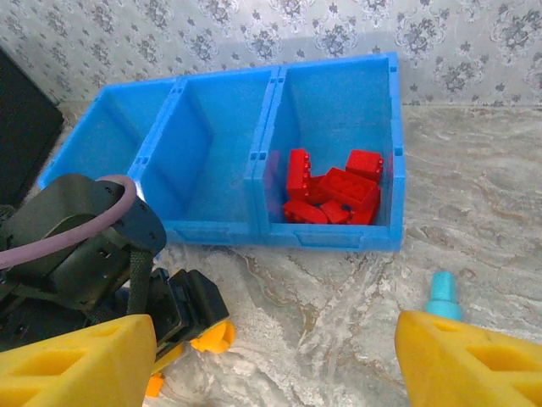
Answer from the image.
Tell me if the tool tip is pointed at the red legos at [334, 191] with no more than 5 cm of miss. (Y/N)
N.

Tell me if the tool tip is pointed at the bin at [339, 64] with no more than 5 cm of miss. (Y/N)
N.

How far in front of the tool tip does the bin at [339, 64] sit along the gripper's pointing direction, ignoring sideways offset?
39.8 cm ahead.

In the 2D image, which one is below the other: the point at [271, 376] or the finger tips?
In the 2D image, the point at [271, 376] is below the finger tips.

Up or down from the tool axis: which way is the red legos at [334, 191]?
Move down.

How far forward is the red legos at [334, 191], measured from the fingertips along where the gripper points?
Estimated 29.2 cm.

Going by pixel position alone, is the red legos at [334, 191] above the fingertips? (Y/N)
Y.

